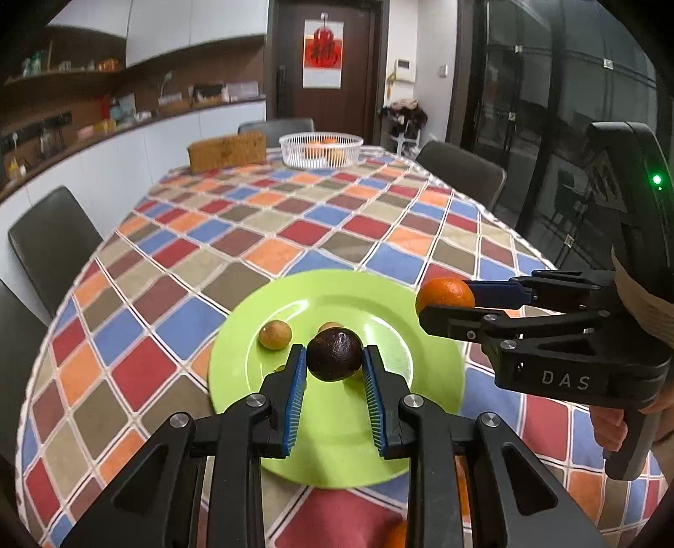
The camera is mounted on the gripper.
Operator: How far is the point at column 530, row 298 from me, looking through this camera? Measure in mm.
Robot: Roughly 128 millimeters
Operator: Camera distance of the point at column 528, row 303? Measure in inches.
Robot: Roughly 5.1 inches
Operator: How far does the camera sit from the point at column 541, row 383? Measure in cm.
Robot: Roughly 6.5 centimeters
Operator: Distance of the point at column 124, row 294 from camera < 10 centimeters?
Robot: No
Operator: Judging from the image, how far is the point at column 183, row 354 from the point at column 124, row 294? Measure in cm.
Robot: Roughly 16.8 centimeters
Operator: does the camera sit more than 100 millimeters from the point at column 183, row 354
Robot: Yes
